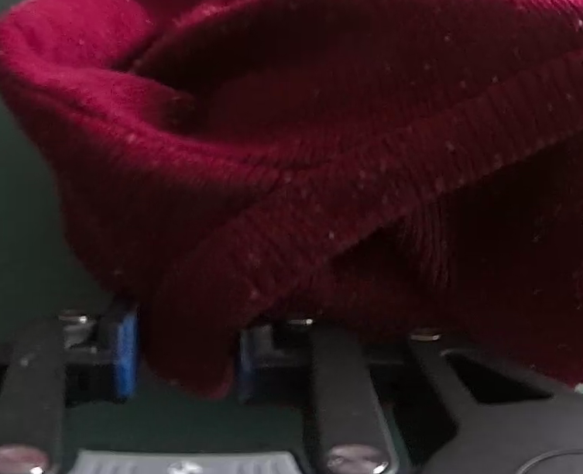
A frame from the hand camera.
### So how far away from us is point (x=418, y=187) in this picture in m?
about 0.104m

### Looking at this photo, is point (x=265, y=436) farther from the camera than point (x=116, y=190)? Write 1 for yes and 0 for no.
1

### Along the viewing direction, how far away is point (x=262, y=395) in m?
about 0.100m

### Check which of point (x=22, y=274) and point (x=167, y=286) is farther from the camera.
point (x=22, y=274)

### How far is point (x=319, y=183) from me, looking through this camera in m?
about 0.108m

